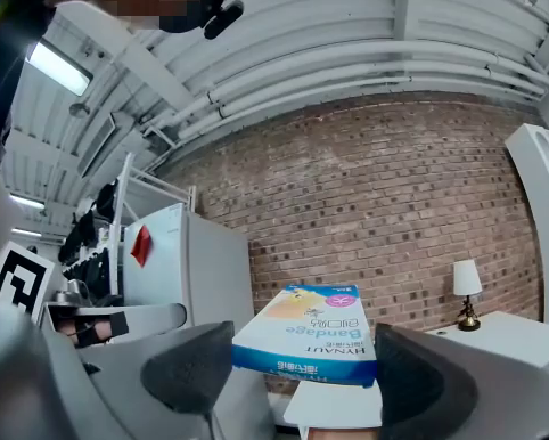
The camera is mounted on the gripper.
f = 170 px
Question: From where the camera is, is the surface at 264,156 the more distant one compared to the surface at 347,252?
Answer: yes

Question: depth of the surface at 265,86 relative to the surface at 321,257, how much more
[centimetres] Round it.
Answer: 24 cm

Question: What's the z-distance of the surface at 238,203 from the camera (centimetres)? Round it.
Answer: 132 cm

Question: Which has the larger distance to the camera, the surface at 460,309 or the surface at 193,192?
Answer: the surface at 193,192

Question: Find the distance between the surface at 460,309 and the surface at 265,86. [centimetres] Round it.
Answer: 210 cm

Question: The surface at 238,203 to the surface at 321,257, how far (centimetres)? Round it.
Answer: 73 cm

